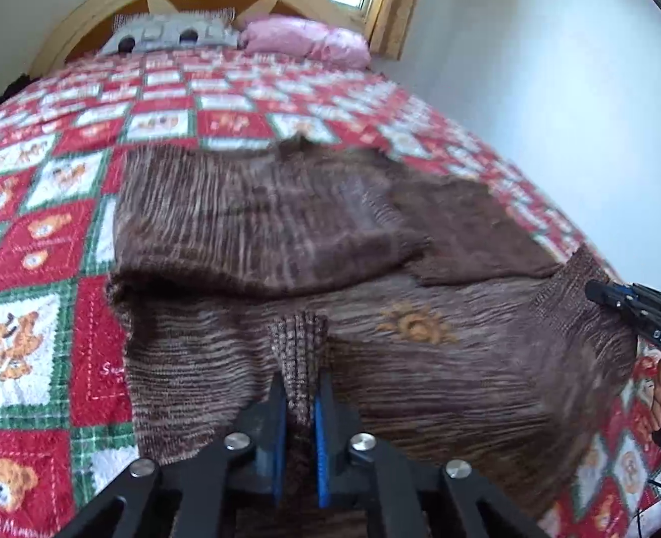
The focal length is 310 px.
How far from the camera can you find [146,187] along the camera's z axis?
19.5 cm

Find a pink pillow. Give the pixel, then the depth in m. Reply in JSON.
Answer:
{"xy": [305, 42], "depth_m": 1.075}

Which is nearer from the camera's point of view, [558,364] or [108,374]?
[108,374]

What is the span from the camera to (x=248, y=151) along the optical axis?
0.285 m

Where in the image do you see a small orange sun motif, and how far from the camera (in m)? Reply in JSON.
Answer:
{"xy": [414, 324], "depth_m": 0.188}

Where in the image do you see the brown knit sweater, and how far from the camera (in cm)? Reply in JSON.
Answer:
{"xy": [437, 363], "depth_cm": 16.3}

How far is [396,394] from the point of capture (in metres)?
0.140

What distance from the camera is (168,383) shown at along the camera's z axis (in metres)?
0.118

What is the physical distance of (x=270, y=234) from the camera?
0.206 metres

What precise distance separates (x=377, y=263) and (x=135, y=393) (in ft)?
0.546

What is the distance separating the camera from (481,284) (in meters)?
0.241

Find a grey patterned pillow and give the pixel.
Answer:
[169, 35]

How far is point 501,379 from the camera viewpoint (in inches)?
6.59

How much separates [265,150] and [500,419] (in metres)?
0.299

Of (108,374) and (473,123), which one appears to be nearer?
(108,374)

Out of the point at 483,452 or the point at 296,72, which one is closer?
the point at 483,452

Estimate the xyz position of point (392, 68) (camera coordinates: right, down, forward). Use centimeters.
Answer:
(44.0, -134.2, 171.6)

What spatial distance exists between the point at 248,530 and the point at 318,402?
61 mm

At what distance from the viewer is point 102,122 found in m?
0.294

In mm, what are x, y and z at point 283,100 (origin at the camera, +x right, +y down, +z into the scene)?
(-76, -305, 490)

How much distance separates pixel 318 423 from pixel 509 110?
2.074 metres
